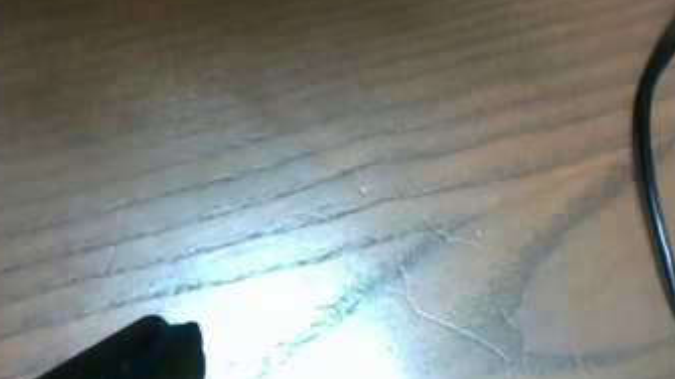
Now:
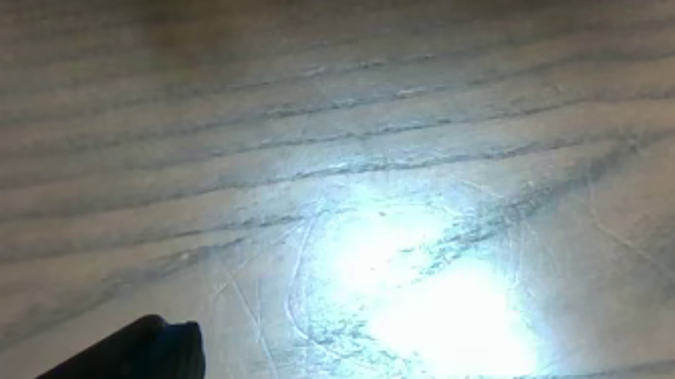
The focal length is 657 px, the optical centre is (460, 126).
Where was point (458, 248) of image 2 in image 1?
[285, 353]
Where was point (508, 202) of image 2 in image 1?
[328, 303]
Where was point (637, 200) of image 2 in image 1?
[452, 283]
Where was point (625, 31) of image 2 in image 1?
[419, 132]
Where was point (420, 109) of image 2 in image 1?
[228, 227]
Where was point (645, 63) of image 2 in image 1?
[442, 158]
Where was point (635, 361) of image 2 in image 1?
out of view
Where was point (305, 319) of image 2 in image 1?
out of view
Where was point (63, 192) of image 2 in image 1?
out of view
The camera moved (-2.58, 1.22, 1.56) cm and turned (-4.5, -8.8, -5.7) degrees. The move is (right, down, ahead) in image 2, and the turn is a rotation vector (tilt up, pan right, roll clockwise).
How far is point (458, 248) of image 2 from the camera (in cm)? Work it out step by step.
Same point in image 1: (285, 353)
Lens distortion: small
With the camera's turn undone = (285, 353) rotated by (4.5, 8.8, 5.7) degrees = (374, 278)
Shift in x = 374 - 458 = -84 px
Pixels from centre = 374 - 460 = -86 px
Depth = (focal length * move right - pixels from centre * move ahead) / shift = (657 * (-2.58) - (-86) * 1.56) / (-84) = (-1695.06 - (-134.16)) / (-84) = -1560.9 / (-84) = 18.6 cm
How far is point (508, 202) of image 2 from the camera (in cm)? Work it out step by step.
Same point in image 1: (328, 303)
Lens distortion: small
With the camera's turn undone = (328, 303) rotated by (4.5, 8.8, 5.7) degrees = (418, 237)
Shift in x = 418 - 508 = -90 px
Pixels from centre = 418 - 460 = -42 px
Depth = (focal length * move right - pixels from centre * move ahead) / shift = (657 * (-2.58) - (-42) * 1.56) / (-90) = (-1695.06 - (-65.52)) / (-90) = -1629.54 / (-90) = 18.1 cm
